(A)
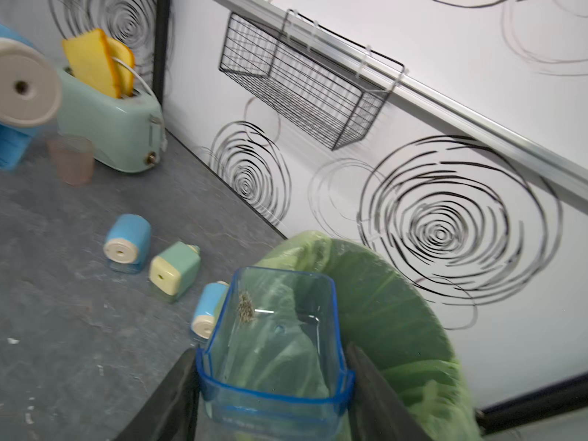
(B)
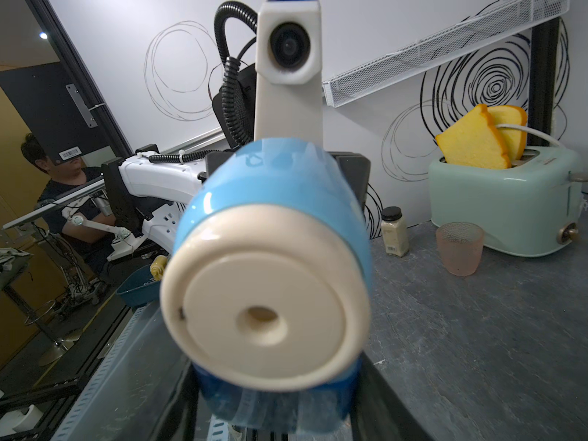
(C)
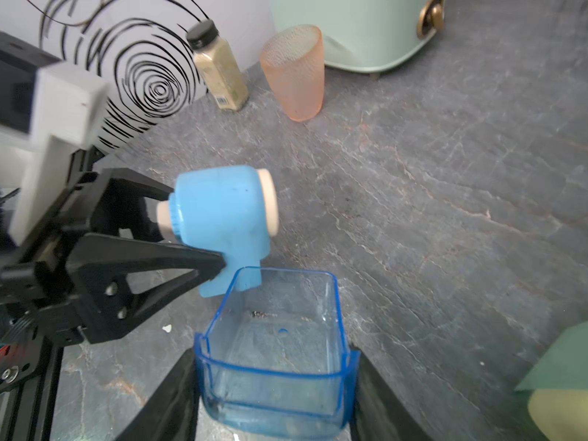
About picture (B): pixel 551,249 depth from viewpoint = 47.4 centimeters.
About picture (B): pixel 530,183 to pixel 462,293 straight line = 20.1 centimeters.
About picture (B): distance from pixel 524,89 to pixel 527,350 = 58.4 centimeters.
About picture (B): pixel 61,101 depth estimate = 63.5 centimeters.
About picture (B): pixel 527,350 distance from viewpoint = 37.5 centimeters.
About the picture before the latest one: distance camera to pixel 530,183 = 43.6 centimeters.
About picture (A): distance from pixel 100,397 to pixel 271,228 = 47.5 centimeters.
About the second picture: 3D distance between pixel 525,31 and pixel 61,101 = 116.9 centimeters.
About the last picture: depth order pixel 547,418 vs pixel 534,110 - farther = Pixel 534,110.
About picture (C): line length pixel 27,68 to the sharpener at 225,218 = 10.7 centimeters.
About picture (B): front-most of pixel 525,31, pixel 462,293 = Pixel 462,293.
